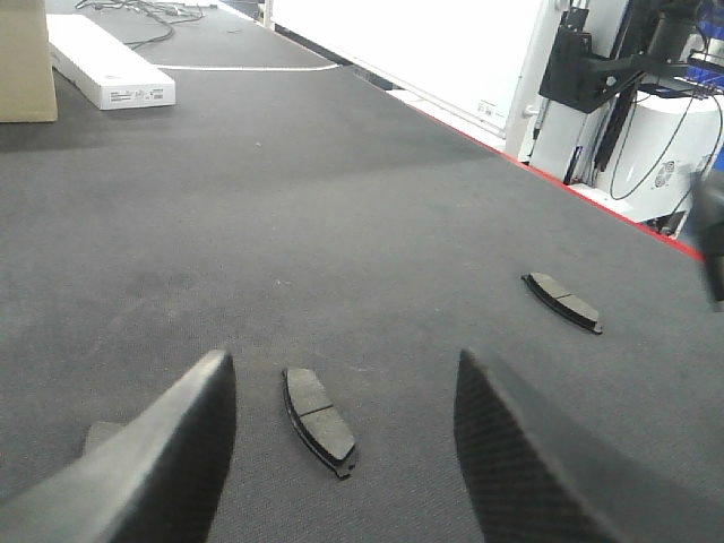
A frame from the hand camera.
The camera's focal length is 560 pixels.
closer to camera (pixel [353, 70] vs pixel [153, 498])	pixel [153, 498]
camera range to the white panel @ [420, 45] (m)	1.331
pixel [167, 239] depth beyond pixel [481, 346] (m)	0.087
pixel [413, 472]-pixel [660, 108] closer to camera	pixel [413, 472]
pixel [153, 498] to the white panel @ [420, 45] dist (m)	1.369
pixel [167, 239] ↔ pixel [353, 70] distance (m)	1.048
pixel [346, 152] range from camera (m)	1.004
